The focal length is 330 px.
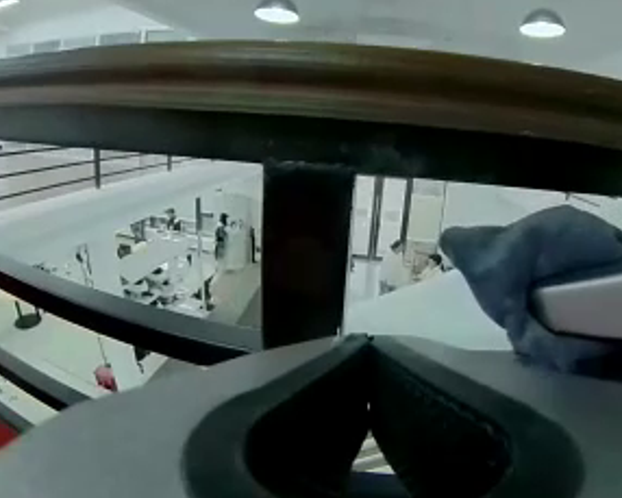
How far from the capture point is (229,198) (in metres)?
8.221

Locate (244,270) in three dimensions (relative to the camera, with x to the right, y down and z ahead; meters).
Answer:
(-1.611, 0.545, 8.162)

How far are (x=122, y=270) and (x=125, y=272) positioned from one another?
40mm

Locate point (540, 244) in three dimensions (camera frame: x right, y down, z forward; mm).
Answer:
(113, 2, 141)

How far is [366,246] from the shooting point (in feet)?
27.023

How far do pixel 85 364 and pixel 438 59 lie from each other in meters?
6.103

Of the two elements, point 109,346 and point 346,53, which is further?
point 109,346

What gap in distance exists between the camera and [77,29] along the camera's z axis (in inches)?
176.07

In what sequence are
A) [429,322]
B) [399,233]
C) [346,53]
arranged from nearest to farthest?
[346,53], [429,322], [399,233]

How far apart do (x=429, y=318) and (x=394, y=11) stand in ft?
17.020

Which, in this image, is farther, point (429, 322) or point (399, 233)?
point (399, 233)

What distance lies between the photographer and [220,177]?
17.553 ft

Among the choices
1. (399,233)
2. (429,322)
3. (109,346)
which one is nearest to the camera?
(429,322)

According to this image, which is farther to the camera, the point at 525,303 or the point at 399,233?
the point at 399,233

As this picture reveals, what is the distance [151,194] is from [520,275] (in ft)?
13.549

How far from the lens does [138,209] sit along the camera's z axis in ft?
11.749

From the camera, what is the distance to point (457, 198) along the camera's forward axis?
24.423ft

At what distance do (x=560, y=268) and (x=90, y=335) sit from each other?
6550 mm

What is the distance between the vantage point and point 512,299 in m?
0.144

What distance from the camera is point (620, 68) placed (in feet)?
8.620

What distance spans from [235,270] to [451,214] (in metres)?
5.454

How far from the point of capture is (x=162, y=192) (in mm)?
3896

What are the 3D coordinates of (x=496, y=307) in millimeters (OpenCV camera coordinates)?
(90, 32, 149)
